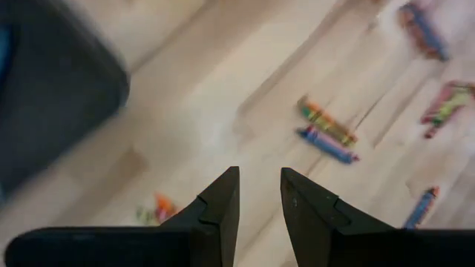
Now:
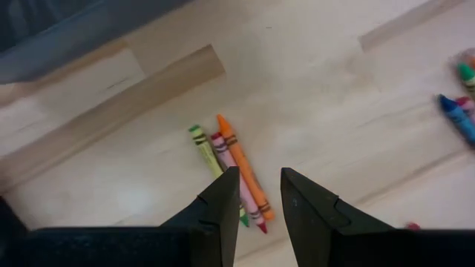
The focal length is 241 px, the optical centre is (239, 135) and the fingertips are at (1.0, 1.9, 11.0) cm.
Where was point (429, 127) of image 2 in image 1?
[298, 150]
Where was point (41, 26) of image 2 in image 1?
out of view
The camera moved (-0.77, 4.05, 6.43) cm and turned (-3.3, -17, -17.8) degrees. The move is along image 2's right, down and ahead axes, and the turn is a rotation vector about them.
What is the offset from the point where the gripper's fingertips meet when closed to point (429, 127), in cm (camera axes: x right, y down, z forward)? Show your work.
Same point in image 1: (298, 150)
Lens distortion: small
Without the rotation = (298, 150) rotated by (3.3, 17, 17.8) degrees = (374, 169)
Disparity in x = 374 - 429 = -55 px
Pixels from centre = 374 - 239 = 135 px
Depth = (focal length * move right - pixels from centre * move ahead) / disparity = (241 * (-0.77) - 135 * 6.43) / (-55) = (-185.57 - 868.05) / (-55) = -1053.62 / (-55) = 19.2 cm
Right of the camera = (x - centre x) * depth / focal length = (429 - 239) * 19.2 / 241 = 15.1 cm
Down from the camera = (y - centre y) * depth / focal length = (127 - 135) * 19.2 / 241 = -0.6 cm
Offset = (right, down, depth) - fingertips = (15.1, -0.6, 19.2) - (1.0, 1.9, 11.0) = (14.1, -2.5, 8.2) cm
Is that point where the fingertips would close? no
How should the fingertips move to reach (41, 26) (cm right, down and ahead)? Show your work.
Same point in image 1: out of view, so can't triangulate
Estimated depth ~ 16.2 cm
Right of the camera ~ -13.5 cm
Down from the camera ~ -7.5 cm
Offset = (right, down, depth) - fingertips = (-13.5, -7.5, 16.2) - (1.0, 1.9, 11.0) = (-14.5, -9.4, 5.2) cm
Is that point where the fingertips would close? no
